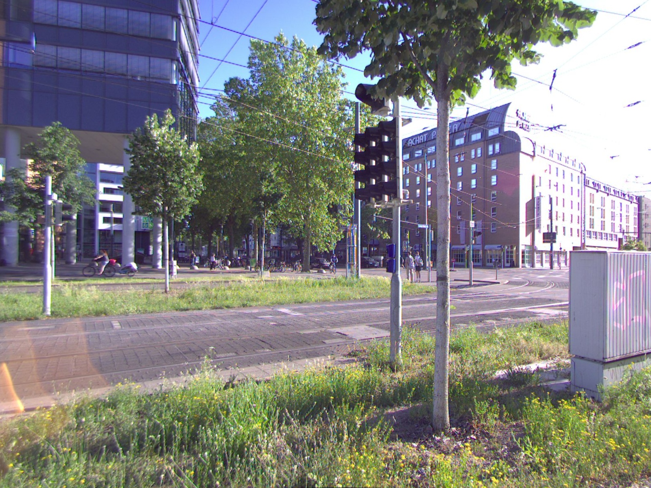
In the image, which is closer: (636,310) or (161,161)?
(636,310)

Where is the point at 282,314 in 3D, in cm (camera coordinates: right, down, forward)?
(-111, 175, 1039)

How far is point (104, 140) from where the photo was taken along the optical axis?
108 ft

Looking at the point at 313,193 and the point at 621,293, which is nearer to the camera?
the point at 621,293

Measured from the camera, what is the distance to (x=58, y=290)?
1235cm

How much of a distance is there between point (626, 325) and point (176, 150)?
1380 centimetres

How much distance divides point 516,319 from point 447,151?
8.32 meters

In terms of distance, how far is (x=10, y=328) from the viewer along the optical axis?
28.3ft

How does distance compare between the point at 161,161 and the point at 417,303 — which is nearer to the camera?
the point at 417,303

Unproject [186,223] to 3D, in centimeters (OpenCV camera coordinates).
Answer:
(-2294, -320, 6758)

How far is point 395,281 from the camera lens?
5.75m

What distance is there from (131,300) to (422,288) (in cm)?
1188

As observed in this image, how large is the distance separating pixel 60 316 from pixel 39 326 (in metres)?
1.39

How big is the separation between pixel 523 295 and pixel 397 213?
40.0ft

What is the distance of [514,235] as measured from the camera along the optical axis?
221 ft

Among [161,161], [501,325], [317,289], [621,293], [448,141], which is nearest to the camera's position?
[448,141]

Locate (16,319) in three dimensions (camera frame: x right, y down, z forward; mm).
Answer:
(-7176, 1696, 9679)

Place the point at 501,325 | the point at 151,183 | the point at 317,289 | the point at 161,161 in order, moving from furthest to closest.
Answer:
1. the point at 317,289
2. the point at 151,183
3. the point at 161,161
4. the point at 501,325

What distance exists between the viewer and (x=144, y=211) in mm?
14701

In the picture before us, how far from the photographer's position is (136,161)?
1473 centimetres

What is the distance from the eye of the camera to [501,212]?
69.6m

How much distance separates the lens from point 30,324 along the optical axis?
9.08m

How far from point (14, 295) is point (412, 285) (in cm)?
1504
